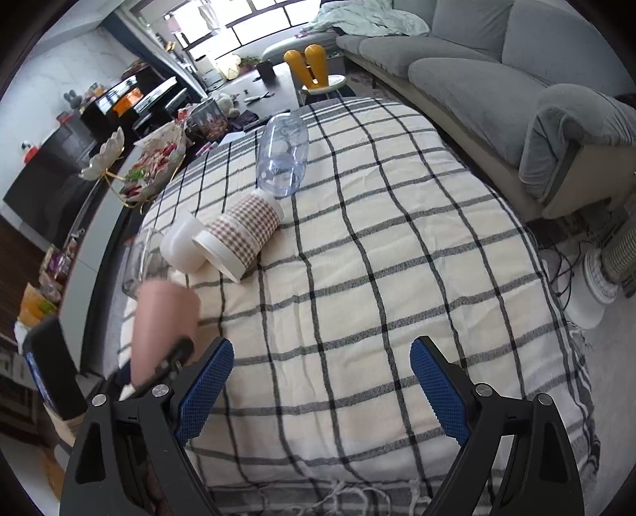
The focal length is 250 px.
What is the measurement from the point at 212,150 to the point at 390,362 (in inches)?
21.11

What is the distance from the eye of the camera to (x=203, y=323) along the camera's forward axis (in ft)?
0.843

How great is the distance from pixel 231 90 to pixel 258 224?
1.384m

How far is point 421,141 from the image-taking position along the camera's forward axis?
28.9 centimetres

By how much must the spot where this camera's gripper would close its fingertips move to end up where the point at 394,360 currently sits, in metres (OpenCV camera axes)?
(0.059, 0.035, 0.057)

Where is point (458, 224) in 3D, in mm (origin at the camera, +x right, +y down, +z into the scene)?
(143, -51, 222)

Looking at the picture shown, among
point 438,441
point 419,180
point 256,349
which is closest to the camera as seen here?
point 438,441

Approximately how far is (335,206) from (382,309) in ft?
0.444

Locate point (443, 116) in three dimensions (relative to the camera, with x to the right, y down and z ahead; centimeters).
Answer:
(46.3, -59.8, 70.5)

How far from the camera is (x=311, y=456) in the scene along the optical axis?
0.165 metres

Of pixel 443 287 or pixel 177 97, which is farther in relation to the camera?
pixel 177 97

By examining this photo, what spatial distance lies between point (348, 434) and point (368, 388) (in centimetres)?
4.3

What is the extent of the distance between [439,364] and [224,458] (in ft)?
0.741

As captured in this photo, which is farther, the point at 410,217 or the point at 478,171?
the point at 478,171

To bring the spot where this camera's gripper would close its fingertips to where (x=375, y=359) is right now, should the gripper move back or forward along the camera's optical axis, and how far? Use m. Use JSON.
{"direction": "forward", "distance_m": 0.062}

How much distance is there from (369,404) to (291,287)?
0.439 feet

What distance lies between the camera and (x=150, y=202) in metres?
0.631

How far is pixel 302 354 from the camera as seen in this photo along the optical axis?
8.28 inches

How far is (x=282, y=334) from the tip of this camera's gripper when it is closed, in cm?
10.4

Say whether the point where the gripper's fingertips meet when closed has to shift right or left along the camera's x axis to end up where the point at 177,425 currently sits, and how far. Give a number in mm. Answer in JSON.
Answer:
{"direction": "left", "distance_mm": 47}

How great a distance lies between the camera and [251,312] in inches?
9.61

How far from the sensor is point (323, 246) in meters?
0.257

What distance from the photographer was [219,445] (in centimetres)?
18.5

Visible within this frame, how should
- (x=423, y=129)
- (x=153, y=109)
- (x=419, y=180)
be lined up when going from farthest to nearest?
(x=153, y=109)
(x=423, y=129)
(x=419, y=180)

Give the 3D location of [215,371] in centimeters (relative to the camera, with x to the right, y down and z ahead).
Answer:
(-4.4, 4.1, 9.0)

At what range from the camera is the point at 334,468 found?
15.6 cm
